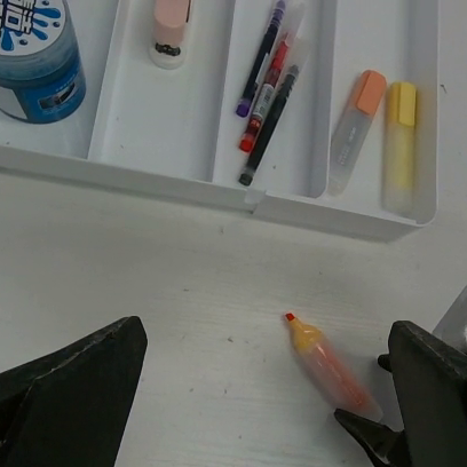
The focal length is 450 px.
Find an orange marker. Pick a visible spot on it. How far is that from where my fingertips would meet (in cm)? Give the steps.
Where the fingertips would meet: at (264, 329), depth ≈ 14.9 cm
Orange marker: at (333, 377), depth ≈ 32.6 cm
Ahead = object depth − fingertip depth = 32.6 − 14.9 = 17.7 cm
Right of the fingertips ≈ 4.3 cm
Down from the fingertips ≈ 5.4 cm
Distance = √(ahead² + right² + down²) = √(17.7² + 4.3² + 5.4²) = 19.0 cm
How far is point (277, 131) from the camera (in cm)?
35.8
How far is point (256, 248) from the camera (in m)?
0.34
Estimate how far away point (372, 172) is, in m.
0.38
